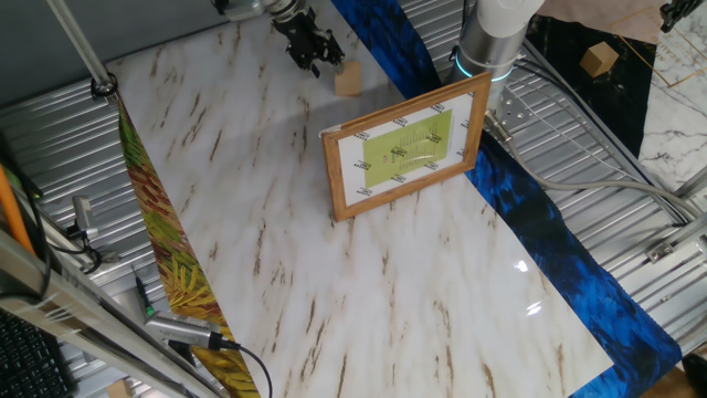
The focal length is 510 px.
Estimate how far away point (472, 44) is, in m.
1.02
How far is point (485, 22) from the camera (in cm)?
95.1
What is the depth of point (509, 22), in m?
0.93
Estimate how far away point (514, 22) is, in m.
0.93
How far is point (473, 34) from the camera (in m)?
1.00
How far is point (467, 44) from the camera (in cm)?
103.0
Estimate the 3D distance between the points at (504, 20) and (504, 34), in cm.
3.7
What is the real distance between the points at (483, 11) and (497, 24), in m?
0.04
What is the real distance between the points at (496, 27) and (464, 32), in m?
0.10
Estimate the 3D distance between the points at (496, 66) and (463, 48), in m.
0.08
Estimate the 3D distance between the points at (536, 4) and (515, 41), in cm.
10.1
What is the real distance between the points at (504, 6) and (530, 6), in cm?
4.5
